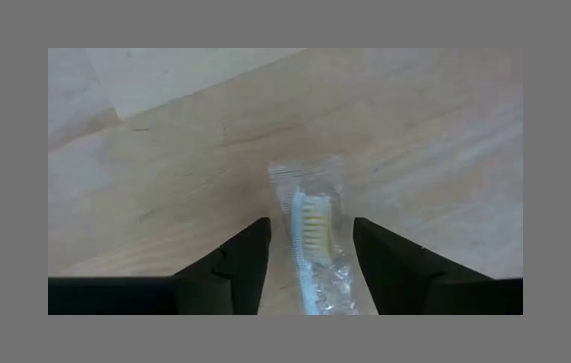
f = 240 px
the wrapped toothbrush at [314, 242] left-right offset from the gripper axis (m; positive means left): -0.002
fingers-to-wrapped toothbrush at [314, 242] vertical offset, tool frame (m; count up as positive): -0.007
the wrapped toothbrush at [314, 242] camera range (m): 0.109
